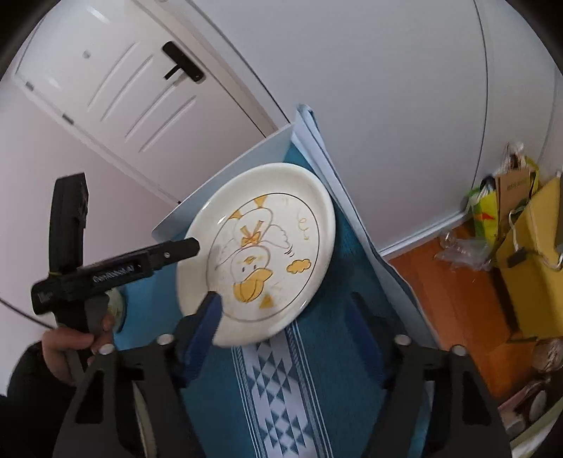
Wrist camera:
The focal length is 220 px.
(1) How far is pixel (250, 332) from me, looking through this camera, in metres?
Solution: 0.159 m.
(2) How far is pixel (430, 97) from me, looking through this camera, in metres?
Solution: 0.281 m.
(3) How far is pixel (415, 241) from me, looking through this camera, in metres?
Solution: 0.723 m.
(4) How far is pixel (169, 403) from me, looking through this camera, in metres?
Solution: 0.044 m.
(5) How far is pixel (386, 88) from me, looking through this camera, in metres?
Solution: 0.277 m.
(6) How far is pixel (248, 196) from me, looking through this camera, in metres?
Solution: 0.235 m.
